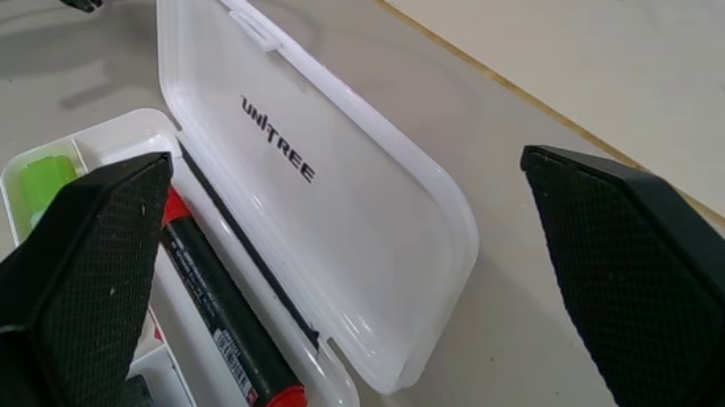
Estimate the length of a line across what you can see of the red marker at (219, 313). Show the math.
Physical size ≈ 1.7 cm
Edge pixels: (206, 322), (243, 297)
Size in pixels = sqrt((243 - 206)^2 + (322 - 297)^2) = 45 px
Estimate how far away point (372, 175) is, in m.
0.154
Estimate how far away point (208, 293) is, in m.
0.200
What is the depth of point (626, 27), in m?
0.387
